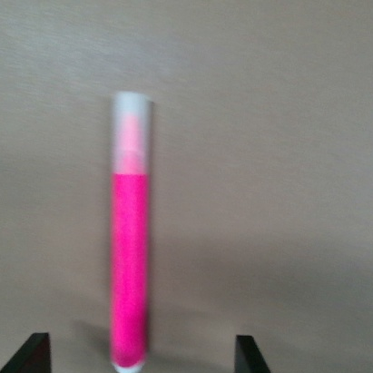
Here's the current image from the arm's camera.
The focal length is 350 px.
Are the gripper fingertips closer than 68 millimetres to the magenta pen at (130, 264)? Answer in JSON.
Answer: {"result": true}
